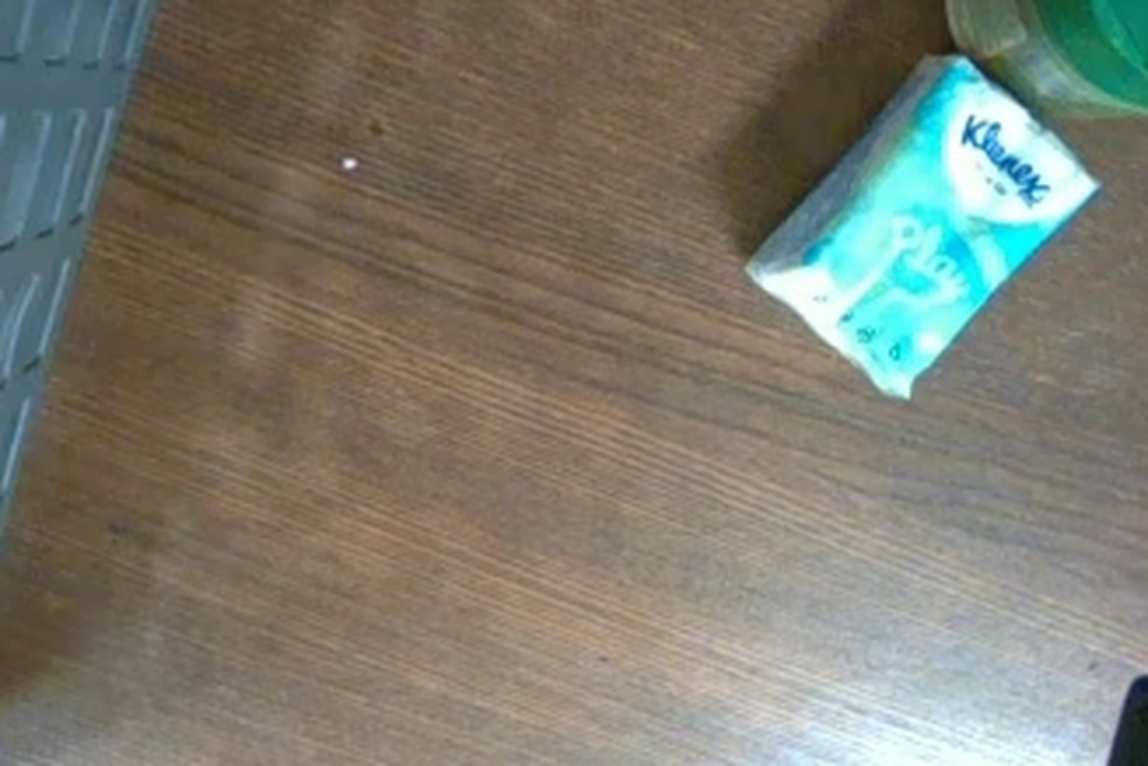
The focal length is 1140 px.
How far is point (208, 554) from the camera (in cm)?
33.0
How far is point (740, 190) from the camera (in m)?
0.310
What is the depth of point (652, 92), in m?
0.306
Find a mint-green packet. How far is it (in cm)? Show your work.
Location: (950, 194)
Endpoints: (826, 336), (1023, 110)
Size in the image = sqrt((1023 - 826)**2 + (336 - 110)**2) = 300 px
Actual size ~ 7.3 cm
Distance = focal length * actual size / size in the image = 1140 * 7.3 / 300 = 27.7 cm
